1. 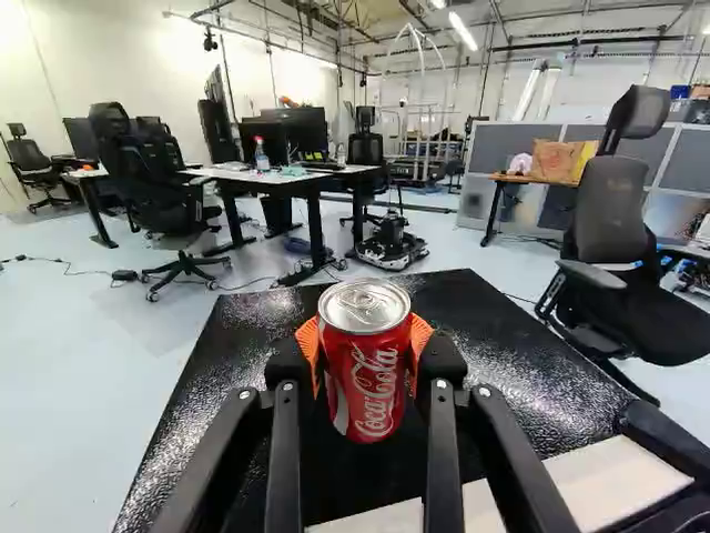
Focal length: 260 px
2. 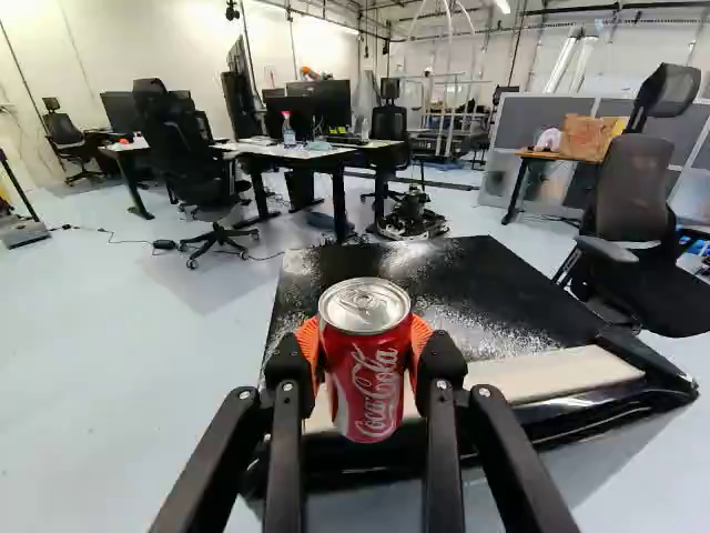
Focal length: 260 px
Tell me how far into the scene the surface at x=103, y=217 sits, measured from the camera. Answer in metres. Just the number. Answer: 3.11
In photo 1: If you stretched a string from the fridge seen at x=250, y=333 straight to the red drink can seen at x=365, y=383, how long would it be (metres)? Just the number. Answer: 0.25
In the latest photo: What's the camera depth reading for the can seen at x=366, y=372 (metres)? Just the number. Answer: 0.16
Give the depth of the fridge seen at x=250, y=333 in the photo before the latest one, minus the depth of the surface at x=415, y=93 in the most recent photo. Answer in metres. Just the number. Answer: -5.50
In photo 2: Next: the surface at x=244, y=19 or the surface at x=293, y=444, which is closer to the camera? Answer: surface at x=293, y=444
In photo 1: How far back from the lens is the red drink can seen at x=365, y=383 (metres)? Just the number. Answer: 0.16
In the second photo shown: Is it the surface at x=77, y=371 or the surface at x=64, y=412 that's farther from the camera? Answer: surface at x=77, y=371
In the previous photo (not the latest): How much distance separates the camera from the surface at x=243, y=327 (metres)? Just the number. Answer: 0.36
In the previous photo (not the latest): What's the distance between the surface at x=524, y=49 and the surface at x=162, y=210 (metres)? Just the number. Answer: 7.81
